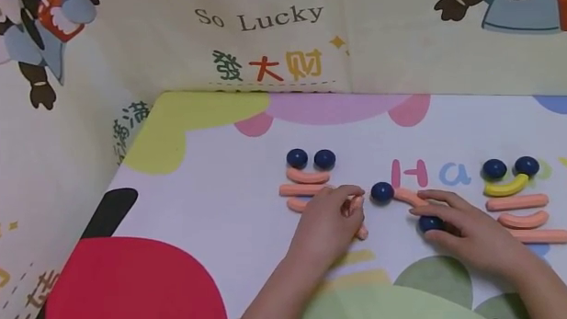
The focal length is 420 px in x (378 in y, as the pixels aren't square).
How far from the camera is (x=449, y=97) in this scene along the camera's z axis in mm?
725

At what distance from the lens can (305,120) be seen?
0.758m

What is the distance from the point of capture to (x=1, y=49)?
22.60 inches

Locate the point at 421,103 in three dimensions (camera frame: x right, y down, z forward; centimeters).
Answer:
(24.6, -11.0, 72.7)

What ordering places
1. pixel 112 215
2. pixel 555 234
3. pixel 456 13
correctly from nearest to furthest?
pixel 555 234 < pixel 456 13 < pixel 112 215

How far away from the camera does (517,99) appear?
0.691 metres

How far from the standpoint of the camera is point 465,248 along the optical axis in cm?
52.0

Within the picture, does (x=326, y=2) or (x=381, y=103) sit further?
(x=381, y=103)

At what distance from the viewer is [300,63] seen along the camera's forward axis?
28.65 inches

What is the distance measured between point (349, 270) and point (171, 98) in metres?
0.506

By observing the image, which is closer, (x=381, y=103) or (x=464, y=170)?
(x=464, y=170)

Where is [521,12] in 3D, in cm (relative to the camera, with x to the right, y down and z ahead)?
(34.9, -23.9, 55.8)

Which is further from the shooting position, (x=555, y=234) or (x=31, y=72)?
(x=31, y=72)

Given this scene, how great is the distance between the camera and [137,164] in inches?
30.56

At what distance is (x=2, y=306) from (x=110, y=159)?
297 millimetres

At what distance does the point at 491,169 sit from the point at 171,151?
530mm

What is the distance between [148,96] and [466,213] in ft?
2.261

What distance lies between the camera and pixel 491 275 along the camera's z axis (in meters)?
0.513

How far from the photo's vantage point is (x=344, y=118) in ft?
2.434

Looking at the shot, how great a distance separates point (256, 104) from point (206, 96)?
0.107 meters

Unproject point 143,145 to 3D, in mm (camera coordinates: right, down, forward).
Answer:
(-242, -31, 801)

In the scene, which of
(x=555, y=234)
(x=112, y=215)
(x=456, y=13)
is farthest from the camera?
(x=112, y=215)

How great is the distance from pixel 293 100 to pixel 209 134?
0.163 metres
